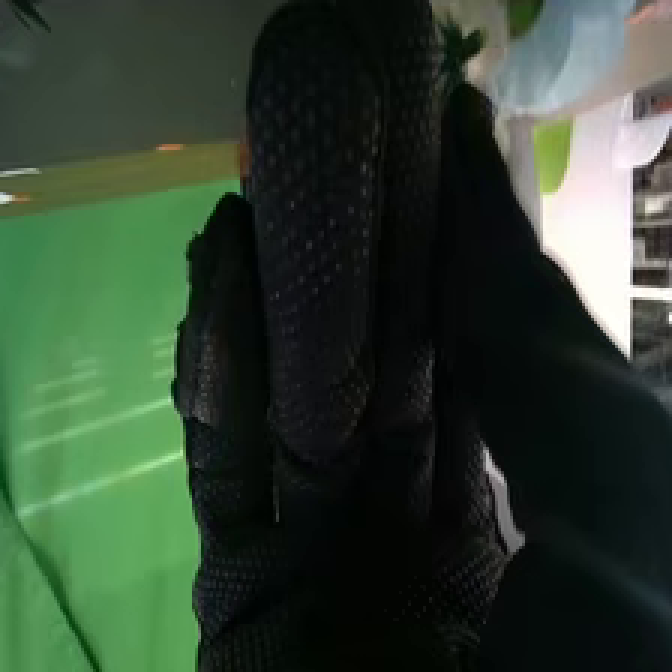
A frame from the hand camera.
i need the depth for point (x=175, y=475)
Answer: Roughly 118.4 centimetres
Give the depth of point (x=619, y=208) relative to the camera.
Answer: Roughly 246.5 centimetres
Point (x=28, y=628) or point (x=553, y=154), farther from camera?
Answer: Point (x=553, y=154)
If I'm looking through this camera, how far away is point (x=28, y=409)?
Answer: Roughly 104.7 centimetres
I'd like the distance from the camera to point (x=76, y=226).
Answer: Roughly 105.8 centimetres
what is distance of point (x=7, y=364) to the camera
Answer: Roughly 102.4 centimetres
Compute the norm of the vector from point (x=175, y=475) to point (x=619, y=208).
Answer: Roughly 303.2 centimetres
